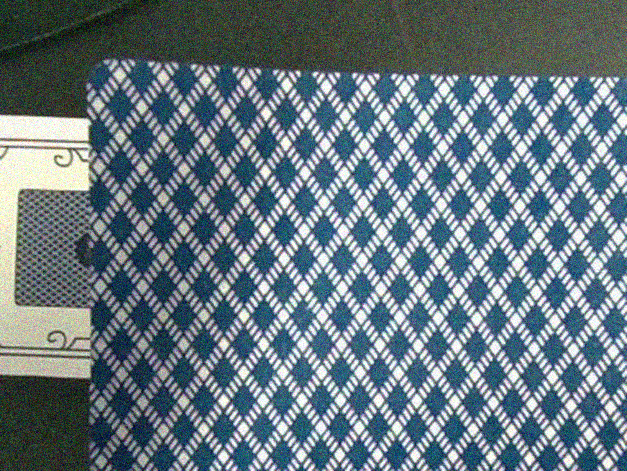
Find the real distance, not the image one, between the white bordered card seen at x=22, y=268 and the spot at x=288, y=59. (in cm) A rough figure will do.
9 cm.
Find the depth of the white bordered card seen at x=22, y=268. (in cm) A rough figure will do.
16 cm.
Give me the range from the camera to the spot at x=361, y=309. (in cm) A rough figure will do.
7 cm.
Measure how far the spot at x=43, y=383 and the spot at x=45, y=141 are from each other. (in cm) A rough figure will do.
7 cm.
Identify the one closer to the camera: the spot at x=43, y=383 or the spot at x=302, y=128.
The spot at x=302, y=128.
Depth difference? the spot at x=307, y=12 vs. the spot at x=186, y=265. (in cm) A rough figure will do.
11 cm.
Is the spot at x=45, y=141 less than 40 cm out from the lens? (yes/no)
Yes.
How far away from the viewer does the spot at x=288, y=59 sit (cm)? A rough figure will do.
18 cm.
